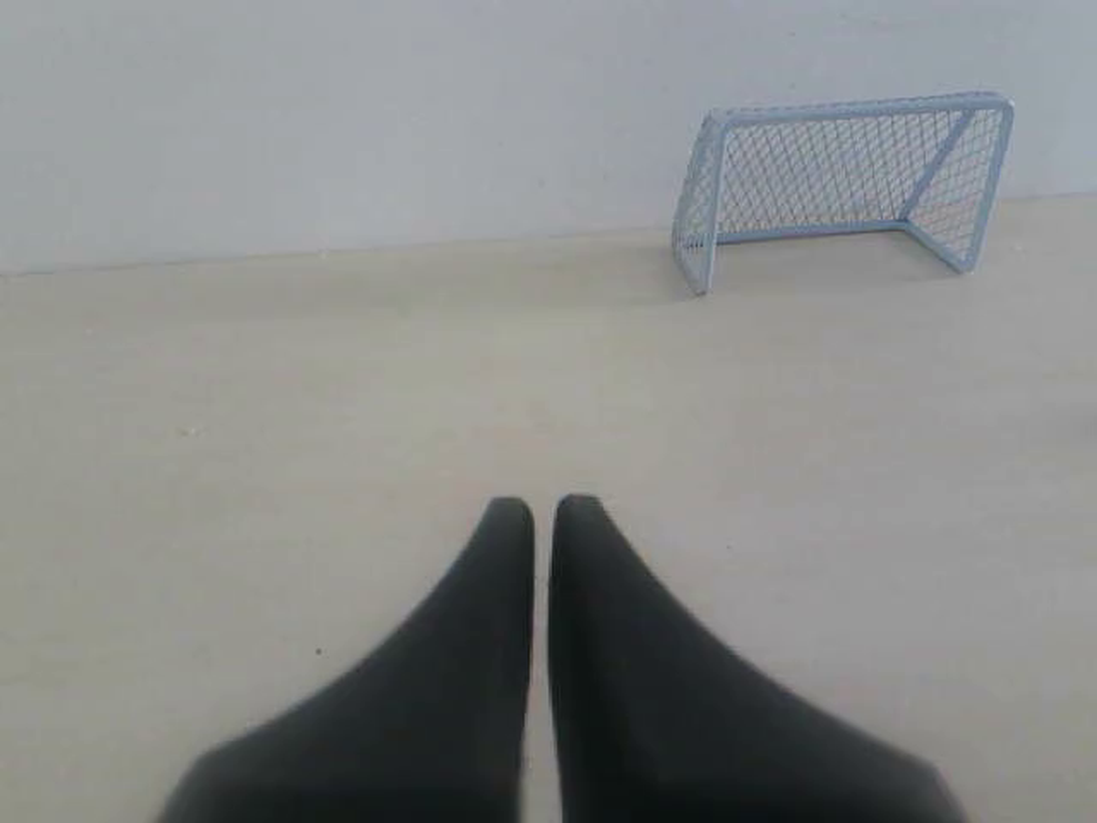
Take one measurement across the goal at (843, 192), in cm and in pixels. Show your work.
Real size ≈ 22.6 cm
Edges: (678, 204), (998, 181)
Apparent size = √((998 - 678)² + (204 - 181)²) = 321 px
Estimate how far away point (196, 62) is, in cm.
61.3
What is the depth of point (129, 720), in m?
0.331
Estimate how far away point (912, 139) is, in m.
0.647
